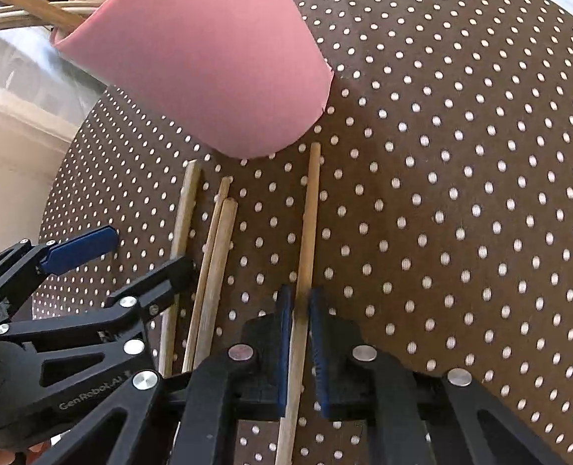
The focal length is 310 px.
Looking through the camera, the spot at pixel (236, 172) is about 156 millimeters away.
Looking at the spot at pixel (508, 310) and the spot at pixel (413, 87), what sits nearer the lens is the spot at pixel (508, 310).
The z-distance from the camera to the spot at pixel (81, 58) is 73 millimeters.
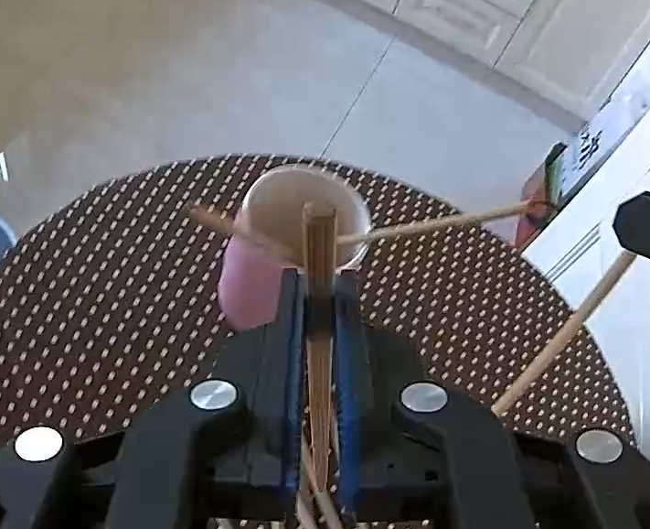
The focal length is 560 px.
Looking through the camera, the spot at pixel (69, 217) is about 416 millimeters away.
Looking at the spot at pixel (594, 79) and the spot at pixel (146, 158), what sits nearer the lens is the spot at pixel (146, 158).
The z-distance from the camera to the spot at pixel (362, 232) is 353 millimeters.
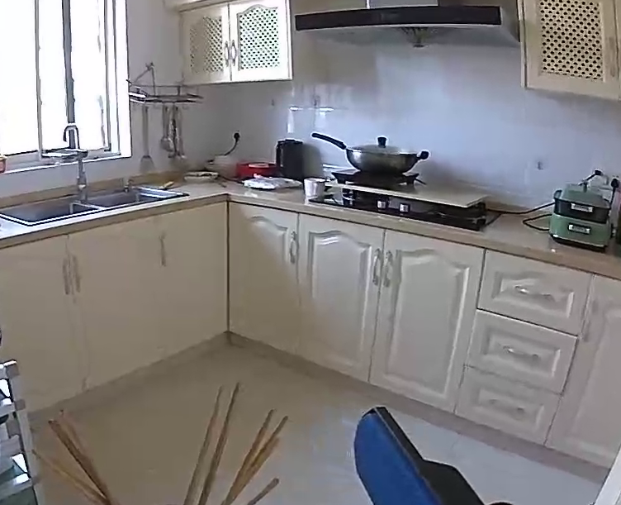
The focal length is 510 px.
Looking through the camera, the spot at pixel (108, 339) is about 1913 millimeters away.
Looking at the spot at pixel (27, 328) and the spot at pixel (411, 259), what sits nearer the lens is the spot at pixel (27, 328).
The z-distance from the camera to the spot at pixel (399, 146) is 2406 millimeters.
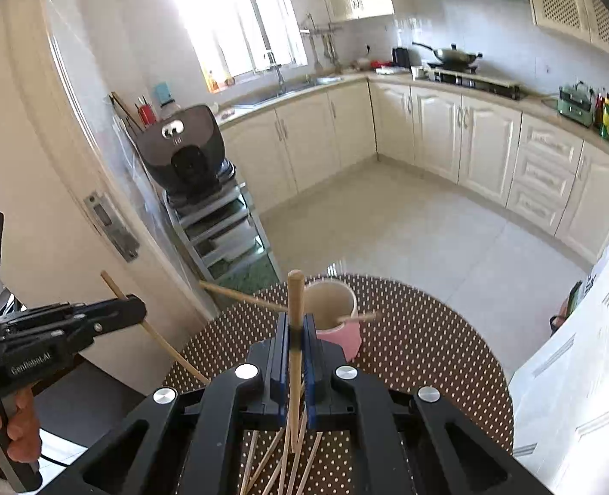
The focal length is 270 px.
Looking through the camera, the spot at pixel (223, 117) is about 1485 millimeters away.
Looking at the spot at pixel (293, 161) and the spot at pixel (74, 228), what sits nearer the lens is the spot at pixel (74, 228).
The z-distance from the camera to the spot at pixel (118, 252) is 373 millimeters.
